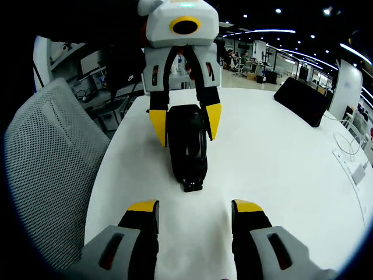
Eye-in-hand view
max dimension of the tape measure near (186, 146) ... 4.3 inches
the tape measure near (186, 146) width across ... 1.6 inches
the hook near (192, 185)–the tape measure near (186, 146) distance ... 2.1 inches
